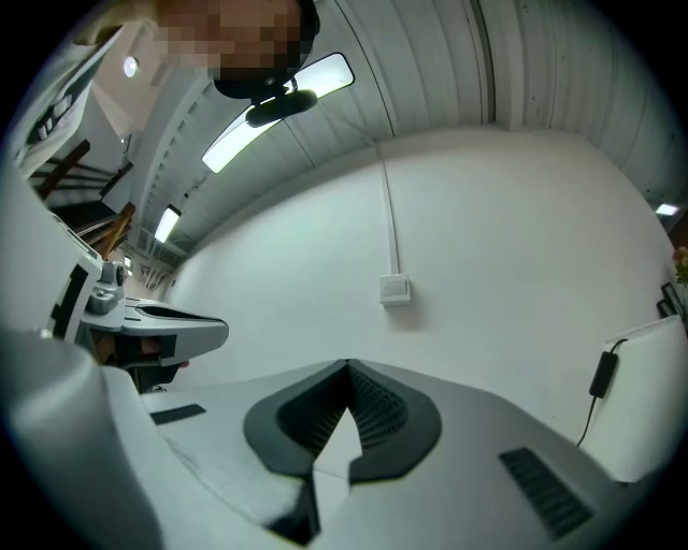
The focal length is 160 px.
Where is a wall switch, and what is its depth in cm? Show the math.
Position in the image: (395, 288)
Endpoints: (395, 274), (395, 305)
Span in the image = 305 - 274 = 31 px
True span ≈ 8.4 cm
Depth = focal length * true span / span in the image = 160 * 8.4 / 31 = 43.4 cm
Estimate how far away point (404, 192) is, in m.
0.614
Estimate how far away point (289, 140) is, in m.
0.945
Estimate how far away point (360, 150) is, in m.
0.965
